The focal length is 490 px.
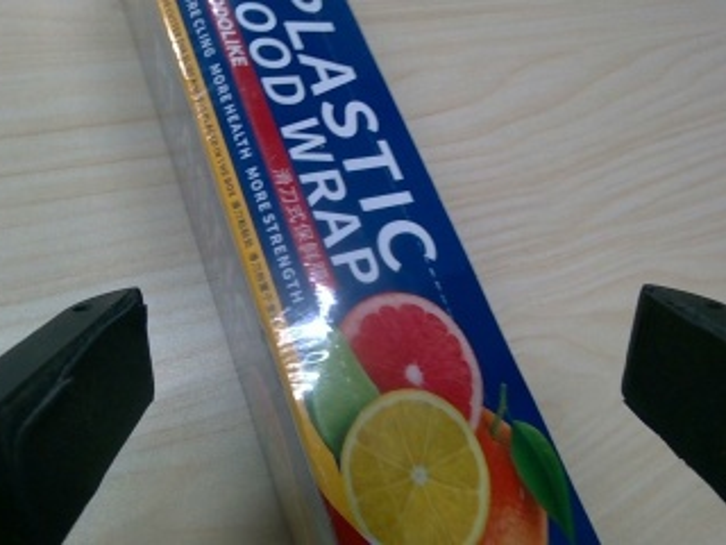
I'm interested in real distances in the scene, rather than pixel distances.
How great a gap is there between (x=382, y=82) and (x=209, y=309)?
0.264 feet

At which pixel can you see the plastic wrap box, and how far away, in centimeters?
[357, 298], 10.1 centimeters

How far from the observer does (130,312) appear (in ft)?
0.27

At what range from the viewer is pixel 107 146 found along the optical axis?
154mm

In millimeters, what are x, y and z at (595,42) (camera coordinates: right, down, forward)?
(115, -114, 249)

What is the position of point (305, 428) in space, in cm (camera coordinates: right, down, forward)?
(-1.1, 2.9, 9.1)

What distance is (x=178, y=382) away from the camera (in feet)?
0.44

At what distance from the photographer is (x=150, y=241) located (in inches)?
5.79

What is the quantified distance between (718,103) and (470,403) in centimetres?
25.1

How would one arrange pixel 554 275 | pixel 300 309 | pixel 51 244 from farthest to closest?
1. pixel 554 275
2. pixel 51 244
3. pixel 300 309

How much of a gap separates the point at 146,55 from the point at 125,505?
0.13 m

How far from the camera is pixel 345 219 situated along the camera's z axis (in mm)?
107

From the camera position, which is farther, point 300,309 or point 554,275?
point 554,275

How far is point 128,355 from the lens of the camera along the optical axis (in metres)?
0.08

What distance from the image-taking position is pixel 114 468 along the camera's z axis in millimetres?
123

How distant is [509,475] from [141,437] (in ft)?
0.30

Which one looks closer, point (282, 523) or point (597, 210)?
point (282, 523)

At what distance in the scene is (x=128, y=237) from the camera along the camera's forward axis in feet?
0.48
